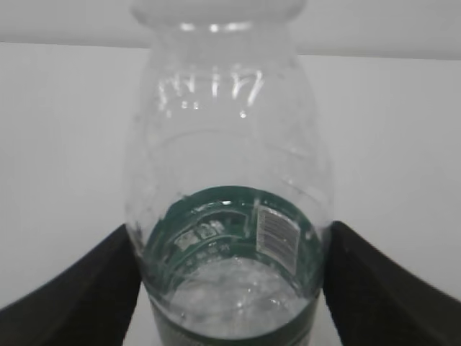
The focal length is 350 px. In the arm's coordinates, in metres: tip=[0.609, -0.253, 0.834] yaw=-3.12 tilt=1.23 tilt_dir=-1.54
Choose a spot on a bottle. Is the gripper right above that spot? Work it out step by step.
Bottle: pixel (207, 73)
Where the gripper would land: (231, 329)
Error right in the image ≈ -0.020 m
Error up in the image ≈ 0.289 m
Image right, in the arm's axes = (cos(yaw), sin(yaw)) = (cos(-3.12), sin(-3.12)) = (-1.000, -0.022)
Image up, in the arm's axes = (-sin(yaw), cos(yaw)) = (0.022, -1.000)
Move = error right × image right + error up × image up = -0.020 × (-1.000, -0.022) + 0.289 × (0.022, -1.000) = (0.026, -0.289) m
New position = tip + move = (0.609, -0.253) + (0.026, -0.289) = (0.635, -0.542) m
Distance to move = √(0.026² + (-0.289)²) = 0.290 m
Lined up (within 0.02 m)? 0.290 ≥ 0.02, so no
